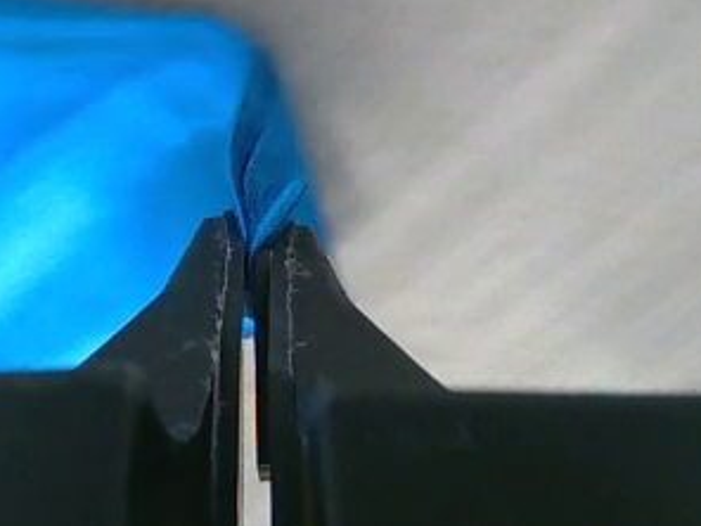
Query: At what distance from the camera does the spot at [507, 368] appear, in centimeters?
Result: 20.4
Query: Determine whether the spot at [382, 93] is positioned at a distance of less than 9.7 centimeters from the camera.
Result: no
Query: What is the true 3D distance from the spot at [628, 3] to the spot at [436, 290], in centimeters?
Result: 6.8
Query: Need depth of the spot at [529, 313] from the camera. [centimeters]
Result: 19.6
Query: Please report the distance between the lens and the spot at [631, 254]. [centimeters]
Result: 18.7
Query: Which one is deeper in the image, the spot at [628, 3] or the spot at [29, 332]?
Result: spot at [29, 332]
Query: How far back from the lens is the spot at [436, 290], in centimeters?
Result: 19.3
